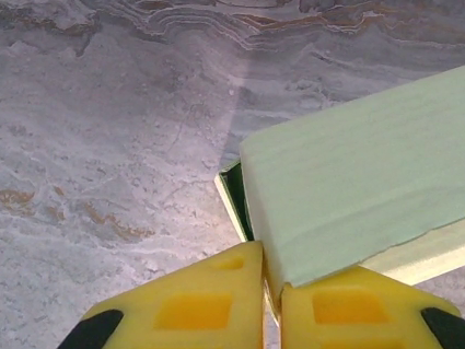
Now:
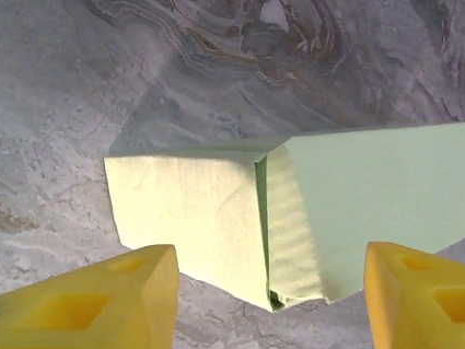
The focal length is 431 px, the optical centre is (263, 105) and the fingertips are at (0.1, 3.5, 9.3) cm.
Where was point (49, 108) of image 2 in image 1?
[133, 133]
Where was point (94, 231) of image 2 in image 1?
[204, 227]
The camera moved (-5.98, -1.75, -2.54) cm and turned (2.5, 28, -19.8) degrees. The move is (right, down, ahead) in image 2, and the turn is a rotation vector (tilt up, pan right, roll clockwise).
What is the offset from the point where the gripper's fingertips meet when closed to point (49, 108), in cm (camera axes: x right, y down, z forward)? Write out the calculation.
Same point in image 1: (133, 133)
Lens distortion: small
Corrected for the turn = (133, 133) rotated by (-2.5, -28, 19.8) degrees = (-167, 58)
Shift in x = -167 - 49 = -216 px
Pixels from centre = -167 - 263 = -430 px
Depth = (focal length * move right - pixels from centre * move ahead) / shift = (431 * (-5.98) - (-430) * (-2.54)) / (-216) = (-2577.38 - 1092.2) / (-216) = -3669.58 / (-216) = 17.0 cm
Right of the camera = (x - centre x) * depth / focal length = (49 - 263) * 17.0 / 431 = -8.4 cm
Down from the camera = (y - centre y) * depth / focal length = (108 - 105) * 17.0 / 431 = 0.1 cm
Offset = (right, down, depth) - fingertips = (-8.4, 0.1, 17.0) - (0.1, 3.5, 9.3) = (-8.5, -3.4, 7.7) cm
Between the fingers? no
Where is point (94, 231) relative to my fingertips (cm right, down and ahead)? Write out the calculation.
Same point in image 1: (204, 227)
Lens distortion: small
Corrected for the turn = (204, 227) rotated by (-2.5, -28, 19.8) degrees = (-104, 203)
Shift in x = -104 - 94 = -198 px
Pixels from centre = -104 - 263 = -367 px
Depth = (focal length * move right - pixels from centre * move ahead) / shift = (431 * (-5.98) - (-367) * (-2.54)) / (-198) = (-2577.38 - 932.18) / (-198) = -3509.56 / (-198) = 17.7 cm
Right of the camera = (x - centre x) * depth / focal length = (94 - 263) * 17.7 / 431 = -6.9 cm
Down from the camera = (y - centre y) * depth / focal length = (231 - 105) * 17.7 / 431 = 5.2 cm
Offset = (right, down, depth) - fingertips = (-6.9, 5.2, 17.7) - (0.1, 3.5, 9.3) = (-7.0, 1.7, 8.4) cm
Between the fingers? no
